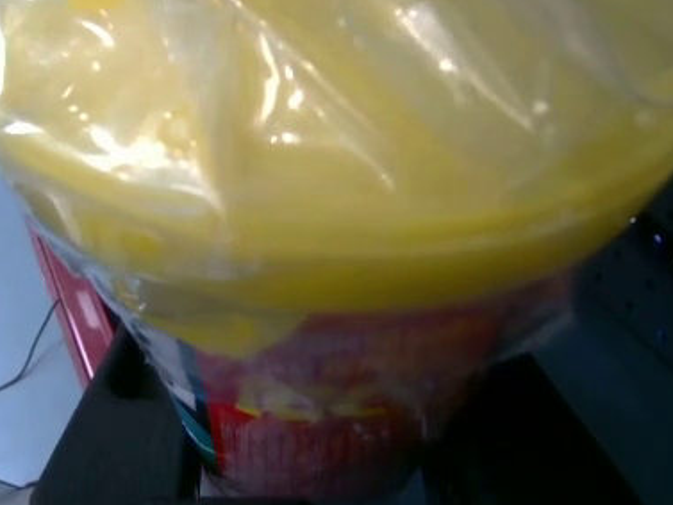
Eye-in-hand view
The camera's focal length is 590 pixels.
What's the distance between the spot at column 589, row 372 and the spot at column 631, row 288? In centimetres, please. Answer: Just about 5.4cm.
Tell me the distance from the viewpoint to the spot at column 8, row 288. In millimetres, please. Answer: Close to 1207mm.
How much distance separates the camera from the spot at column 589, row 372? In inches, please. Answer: That's 14.3in.
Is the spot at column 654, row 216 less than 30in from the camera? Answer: yes
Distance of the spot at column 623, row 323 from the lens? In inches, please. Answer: The spot at column 623, row 323 sits about 14.3in away.
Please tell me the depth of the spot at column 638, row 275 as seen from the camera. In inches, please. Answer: It's about 13.7in away.
